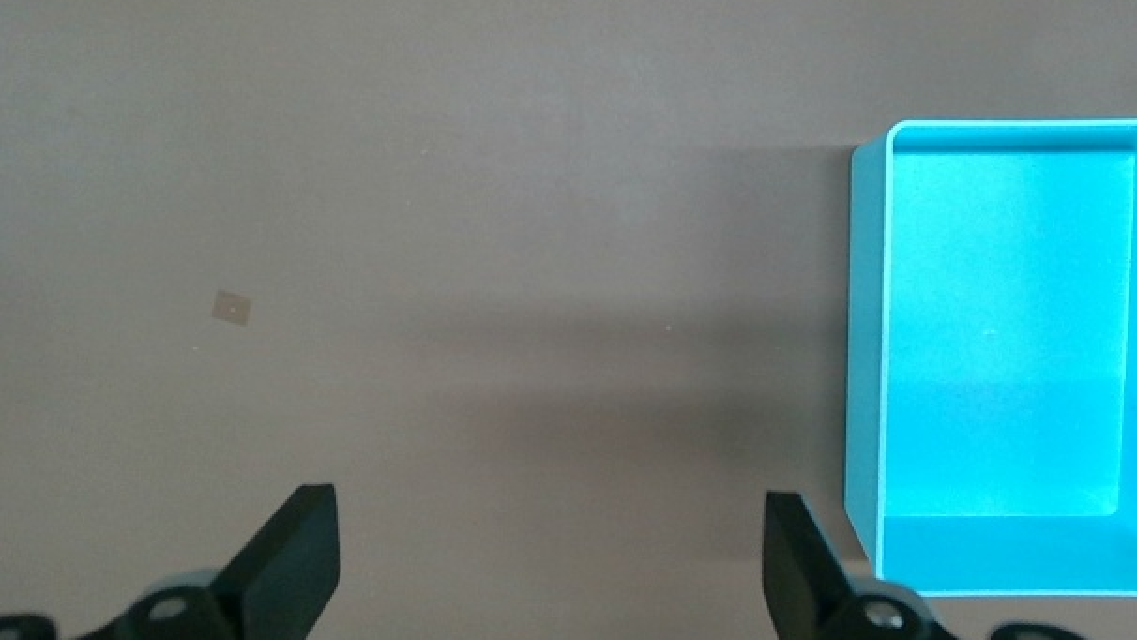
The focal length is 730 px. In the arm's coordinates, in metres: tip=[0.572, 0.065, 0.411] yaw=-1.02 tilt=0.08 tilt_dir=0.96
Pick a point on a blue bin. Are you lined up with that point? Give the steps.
Blue bin: pixel (862, 338)
Spot straight below the gripper: (604, 298)
Gap right in the image ≈ 0.190 m
Gap up in the image ≈ -0.027 m
Image right, in the arm's axes = (cos(yaw), sin(yaw)) = (cos(-1.02), sin(-1.02)) = (0.523, -0.852)
Image up, in the arm's axes = (-sin(yaw), cos(yaw)) = (0.852, 0.523)
Move = gap right × image right + gap up × image up = 0.190 × (0.523, -0.852) + (-0.027) × (0.852, 0.523) = (0.076, -0.176) m
Target = tip + move = (0.572, 0.065) + (0.076, -0.176) = (0.648, -0.111) m
Length of the move = √(0.076² + (-0.176)²) = 0.192 m
Lined up (within 0.02 m)? 0.192 ≥ 0.02, so no
